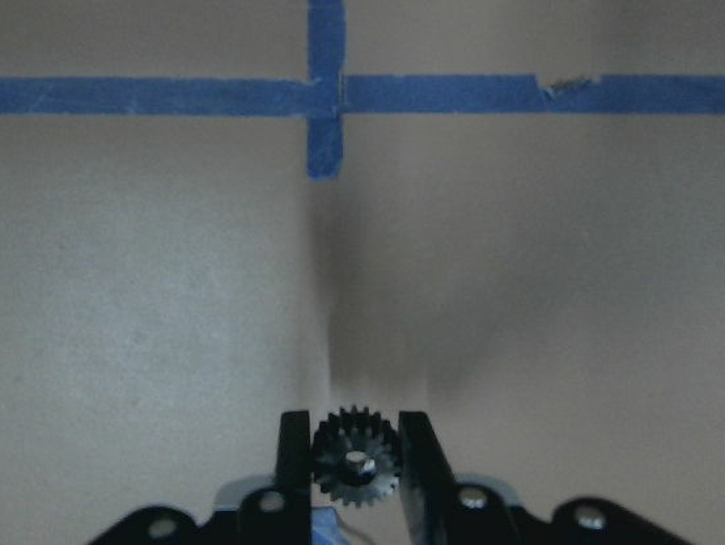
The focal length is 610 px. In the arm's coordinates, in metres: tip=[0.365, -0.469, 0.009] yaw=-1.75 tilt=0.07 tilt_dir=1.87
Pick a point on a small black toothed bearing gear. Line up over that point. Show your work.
Small black toothed bearing gear: pixel (352, 460)
Going straight down, the gripper lands at: (353, 449)
Gap right in the picture: about -0.001 m
Gap up in the picture: about 0.004 m
Picture right, in the arm's axes = (cos(yaw), sin(yaw)) = (cos(-1.75), sin(-1.75)) = (-0.178, -0.984)
Picture up, in the arm's axes = (-sin(yaw), cos(yaw)) = (0.984, -0.178)
Move = gap right * picture right + gap up * picture up = -0.001 * (-0.178, -0.984) + 0.004 * (0.984, -0.178) = (0.004, 0.000) m
Target = tip + move = (0.365, -0.469) + (0.004, 0.000) = (0.369, -0.469) m
Distance to move = sqrt(0.004^2 + 0.000^2) = 0.004 m
Lined up to begin with (within 0.02 m)? 0.004 < 0.02, so yes
